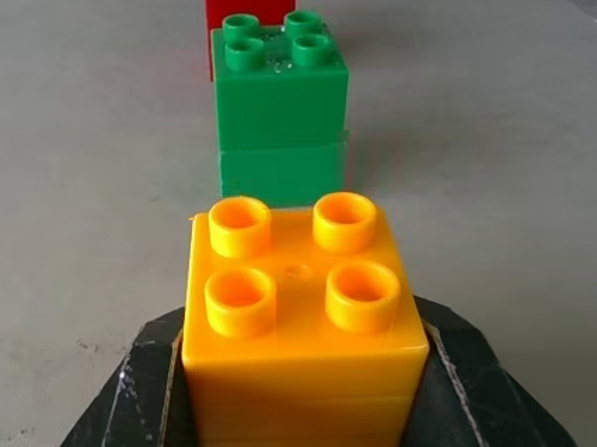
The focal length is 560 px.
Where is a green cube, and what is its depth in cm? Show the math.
Location: (282, 76)
Endpoints: (215, 83), (348, 76)
Apparent size = sqrt((348 - 215)**2 + (83 - 76)**2) = 133 px
Actual size ~ 3.2 cm
Distance from the camera = focal length * actual size / apparent size = 560 * 3.2 / 133 = 13.5 cm
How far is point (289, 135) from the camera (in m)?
0.14
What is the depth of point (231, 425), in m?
0.08
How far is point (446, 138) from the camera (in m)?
0.17
